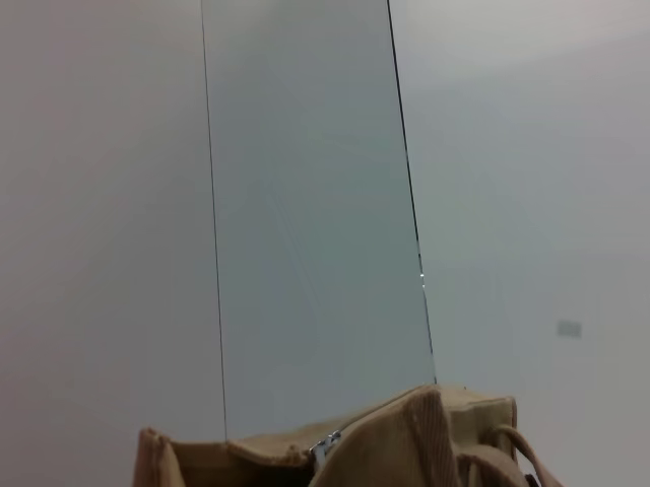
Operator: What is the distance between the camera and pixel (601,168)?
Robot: 0.872 meters from the camera.
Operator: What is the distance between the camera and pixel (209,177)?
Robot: 0.686 meters from the camera.
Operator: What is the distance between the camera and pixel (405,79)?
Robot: 1.055 meters from the camera.
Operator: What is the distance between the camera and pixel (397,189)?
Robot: 0.992 meters from the camera.
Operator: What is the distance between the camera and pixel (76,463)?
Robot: 0.496 meters from the camera.
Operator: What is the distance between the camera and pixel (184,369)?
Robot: 0.604 meters from the camera.
